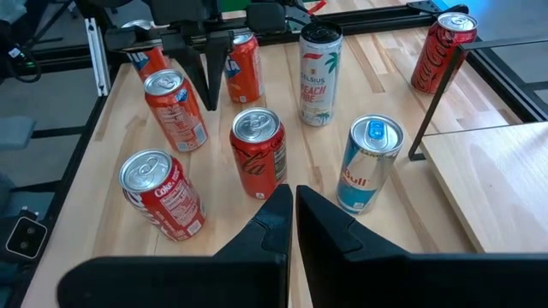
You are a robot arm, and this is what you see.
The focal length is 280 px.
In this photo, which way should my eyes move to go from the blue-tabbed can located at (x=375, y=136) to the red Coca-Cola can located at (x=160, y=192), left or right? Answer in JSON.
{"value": "left"}

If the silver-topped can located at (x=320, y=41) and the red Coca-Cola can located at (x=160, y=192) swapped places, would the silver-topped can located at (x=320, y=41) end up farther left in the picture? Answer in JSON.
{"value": "yes"}

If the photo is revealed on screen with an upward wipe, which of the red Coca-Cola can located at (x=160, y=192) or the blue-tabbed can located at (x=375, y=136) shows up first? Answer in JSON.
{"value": "the red Coca-Cola can"}

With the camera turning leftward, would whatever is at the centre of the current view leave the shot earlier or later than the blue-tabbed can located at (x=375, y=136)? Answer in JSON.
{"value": "later"}

